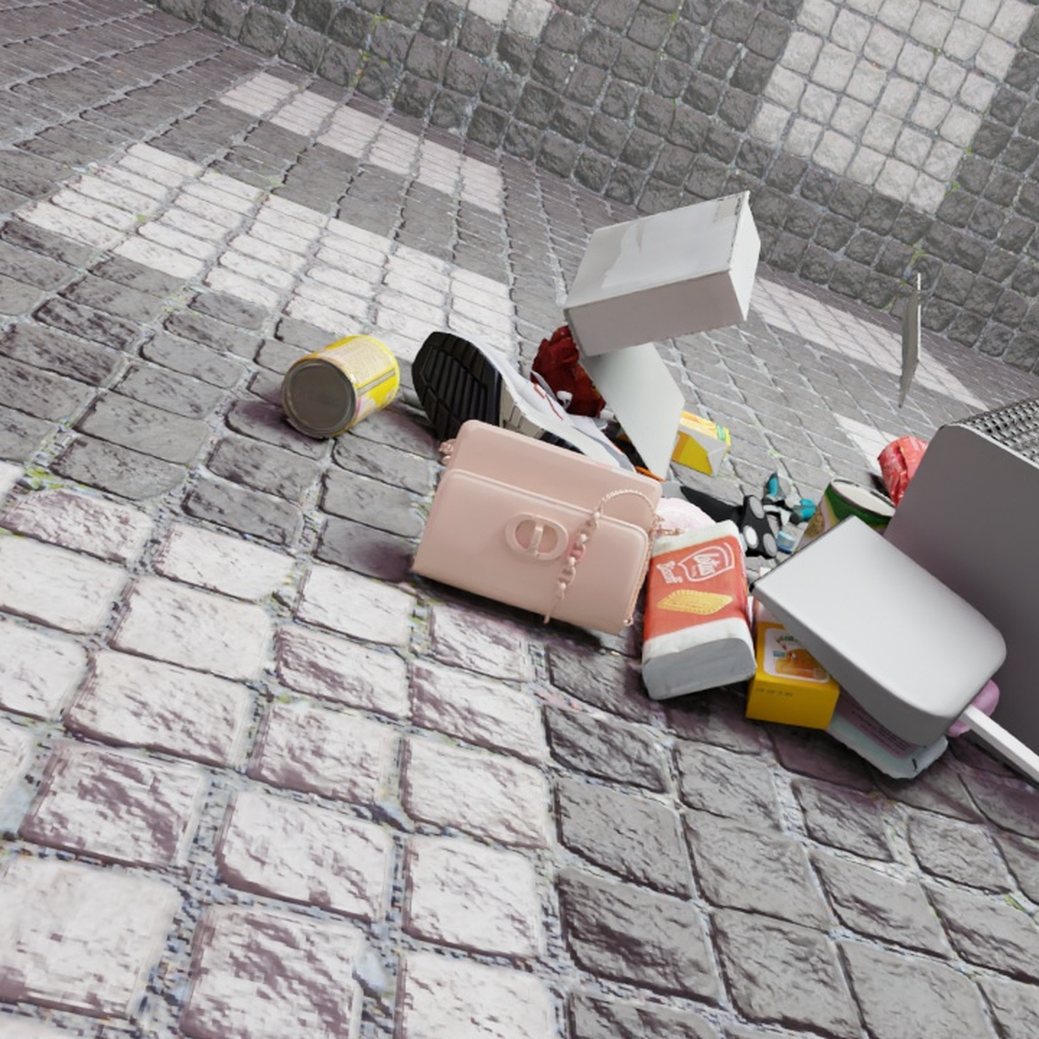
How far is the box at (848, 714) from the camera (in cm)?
100.9
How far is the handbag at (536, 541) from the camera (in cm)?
98.6
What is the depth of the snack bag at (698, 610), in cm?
98.6
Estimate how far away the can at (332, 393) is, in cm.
109.0
